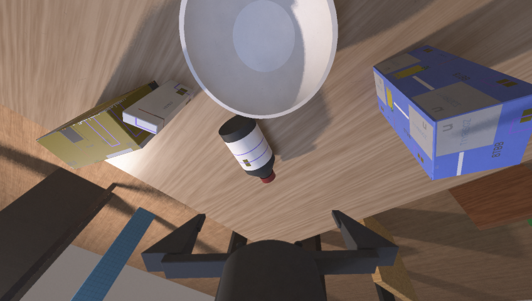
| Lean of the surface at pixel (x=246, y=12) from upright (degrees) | 90 degrees |
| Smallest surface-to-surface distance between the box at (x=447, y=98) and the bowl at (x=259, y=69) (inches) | 3 inches |
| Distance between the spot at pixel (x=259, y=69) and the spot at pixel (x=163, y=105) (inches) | 6 inches |
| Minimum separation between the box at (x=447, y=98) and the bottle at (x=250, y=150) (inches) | 7 inches |
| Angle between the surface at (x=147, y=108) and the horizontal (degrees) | 90 degrees |
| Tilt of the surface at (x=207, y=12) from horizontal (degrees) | 59 degrees |
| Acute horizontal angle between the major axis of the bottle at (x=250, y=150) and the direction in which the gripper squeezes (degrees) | 67 degrees |
